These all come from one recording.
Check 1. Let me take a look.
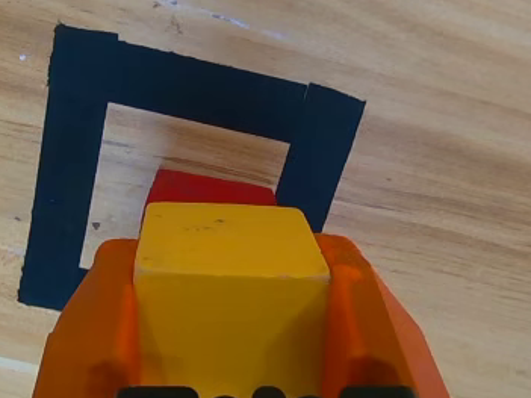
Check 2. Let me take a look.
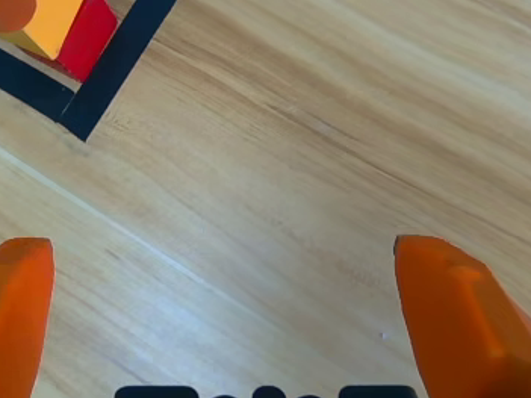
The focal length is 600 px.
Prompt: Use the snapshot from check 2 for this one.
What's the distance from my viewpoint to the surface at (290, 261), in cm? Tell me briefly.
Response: Roughly 30.8 cm from the viewpoint.

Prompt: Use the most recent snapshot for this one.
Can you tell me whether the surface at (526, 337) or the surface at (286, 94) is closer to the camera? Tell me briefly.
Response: Closer: the surface at (526, 337)

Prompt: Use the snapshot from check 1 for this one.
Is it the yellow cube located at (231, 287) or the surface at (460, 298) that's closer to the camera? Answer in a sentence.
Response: That's the yellow cube located at (231, 287).

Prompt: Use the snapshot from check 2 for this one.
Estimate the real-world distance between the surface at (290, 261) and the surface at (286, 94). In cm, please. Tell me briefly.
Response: Around 8.8 cm, point to point.

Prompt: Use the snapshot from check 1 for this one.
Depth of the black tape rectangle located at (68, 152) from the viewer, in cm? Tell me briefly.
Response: Roughly 19.9 cm.

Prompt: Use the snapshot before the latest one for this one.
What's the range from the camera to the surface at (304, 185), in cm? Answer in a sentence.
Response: Its depth is about 20.9 cm.

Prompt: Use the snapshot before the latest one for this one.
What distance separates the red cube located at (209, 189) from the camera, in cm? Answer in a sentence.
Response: Its depth is about 19.5 cm.

